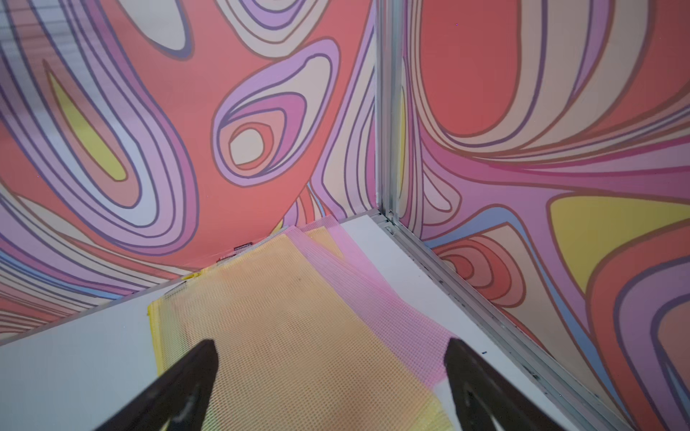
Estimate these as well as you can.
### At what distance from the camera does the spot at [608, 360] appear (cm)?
about 23.0 cm

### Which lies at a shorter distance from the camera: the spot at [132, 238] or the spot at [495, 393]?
the spot at [495, 393]

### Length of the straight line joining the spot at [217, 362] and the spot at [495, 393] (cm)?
about 9.6 cm

